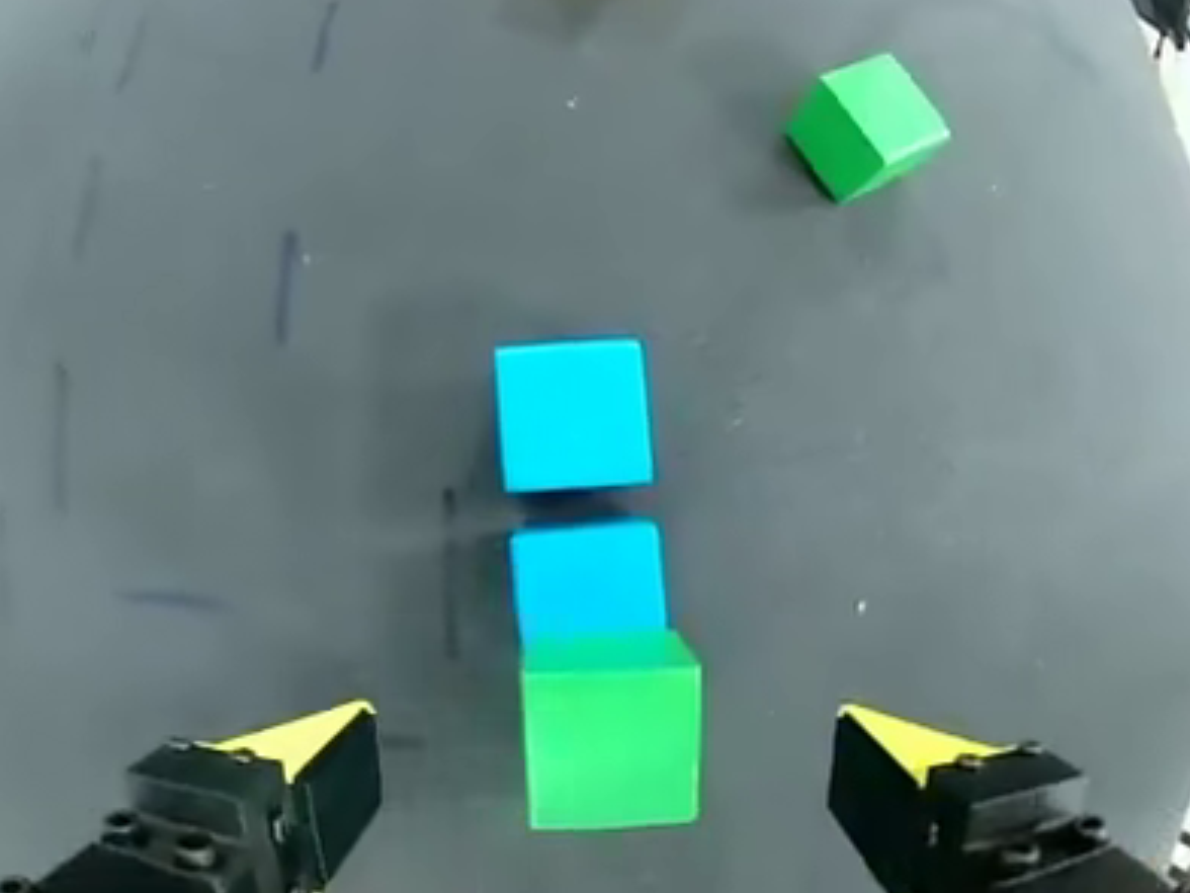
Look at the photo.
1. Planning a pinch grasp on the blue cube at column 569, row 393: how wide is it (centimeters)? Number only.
3.0
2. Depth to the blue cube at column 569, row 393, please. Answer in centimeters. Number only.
13.0
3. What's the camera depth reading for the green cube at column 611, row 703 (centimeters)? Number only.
10.0
